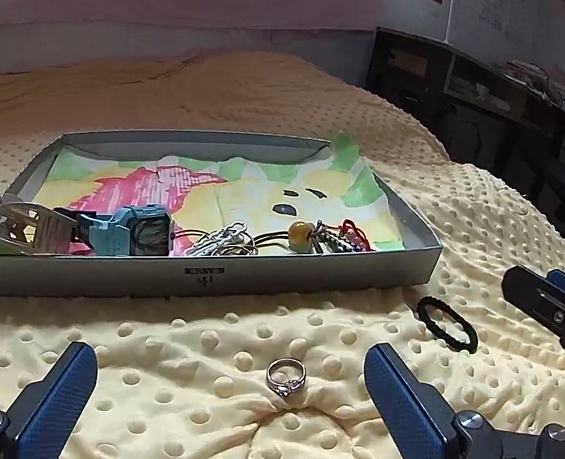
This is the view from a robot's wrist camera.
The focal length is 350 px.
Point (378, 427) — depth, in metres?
About 0.153 m.
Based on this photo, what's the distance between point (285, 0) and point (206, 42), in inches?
Best guess: 11.5 in.
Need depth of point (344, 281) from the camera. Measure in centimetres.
23.0 cm or so.
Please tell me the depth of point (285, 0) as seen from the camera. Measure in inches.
Maybe 37.7 in.
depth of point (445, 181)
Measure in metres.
Roughly 0.419 m from the viewpoint.
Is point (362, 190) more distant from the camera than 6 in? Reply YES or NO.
YES
